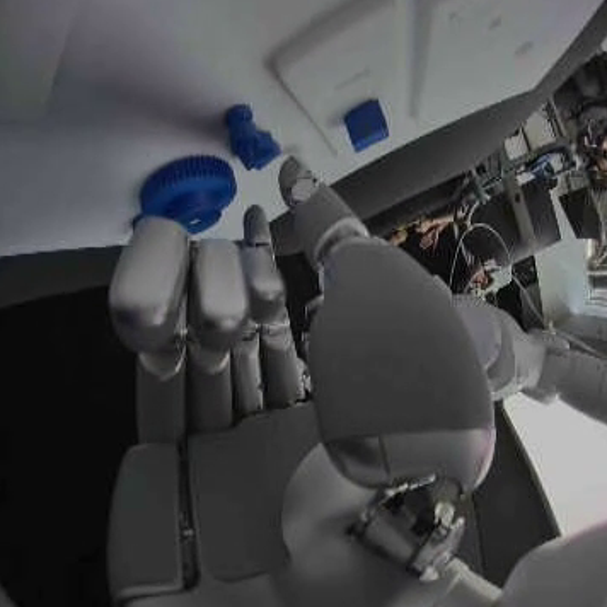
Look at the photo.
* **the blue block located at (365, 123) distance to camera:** 4 inches
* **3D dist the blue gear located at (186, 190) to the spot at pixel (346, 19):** 4 inches
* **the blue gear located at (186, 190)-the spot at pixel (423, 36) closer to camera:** the spot at pixel (423, 36)
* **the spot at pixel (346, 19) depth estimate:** 2 inches
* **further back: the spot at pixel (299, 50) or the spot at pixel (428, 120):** the spot at pixel (428, 120)
